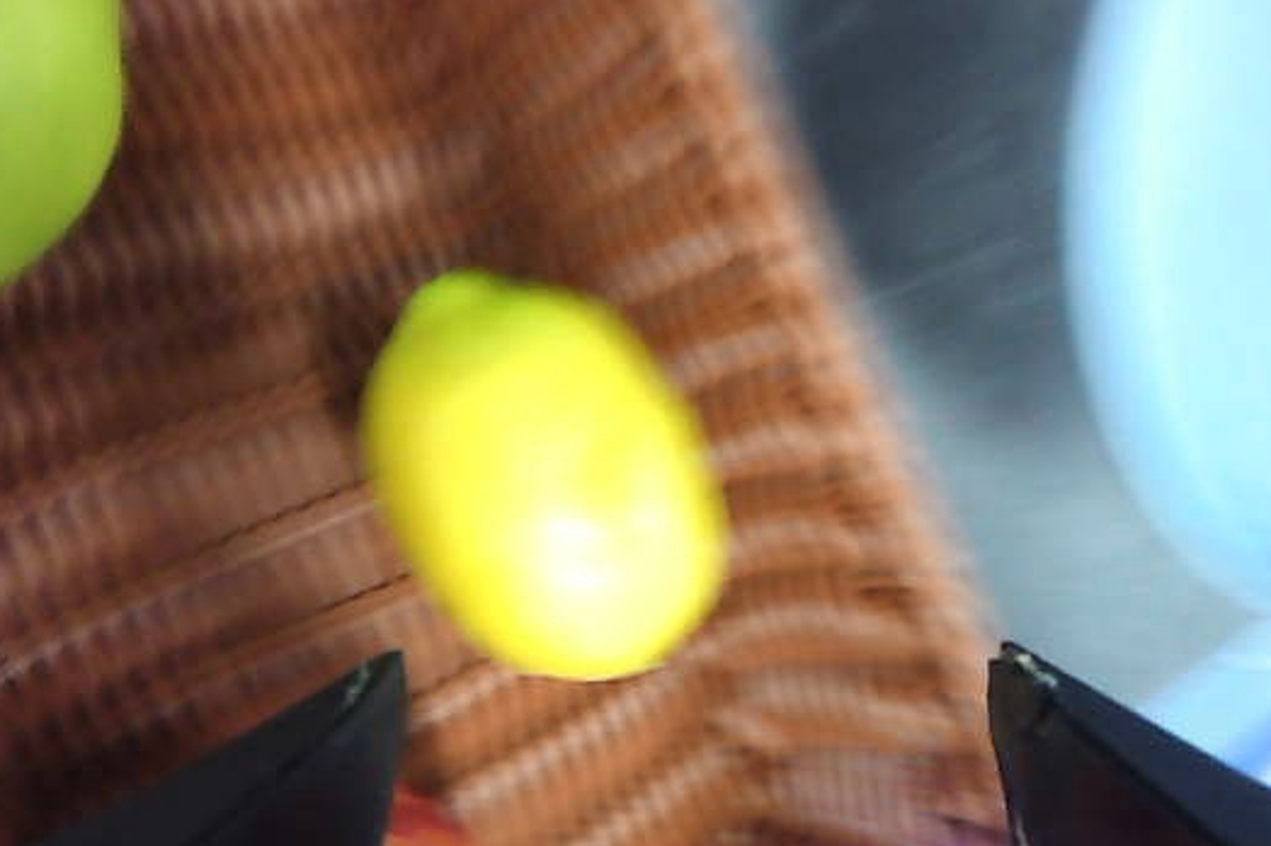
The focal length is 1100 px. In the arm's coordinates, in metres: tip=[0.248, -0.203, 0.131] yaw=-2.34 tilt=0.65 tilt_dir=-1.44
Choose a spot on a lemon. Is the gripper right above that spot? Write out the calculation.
Lemon: at (544, 478)
Where the gripper would land: (540, 664)
Gap right in the picture ≈ -0.004 m
Gap up in the picture ≈ 0.030 m
Picture right, in the arm's axes = (cos(yaw), sin(yaw)) = (cos(-2.34), sin(-2.34)) = (-0.696, -0.718)
Picture up, in the arm's axes = (-sin(yaw), cos(yaw)) = (0.718, -0.696)
Move = gap right × picture right + gap up × picture up = -0.004 × (-0.696, -0.718) + 0.030 × (0.718, -0.696) = (0.024, -0.018) m
Target = tip + move = (0.248, -0.203) + (0.024, -0.018) = (0.272, -0.221) m
Distance to move = √(0.024² + (-0.018)²) = 0.030 m
Lined up (within 0.02 m)? 0.030 ≥ 0.02, so no
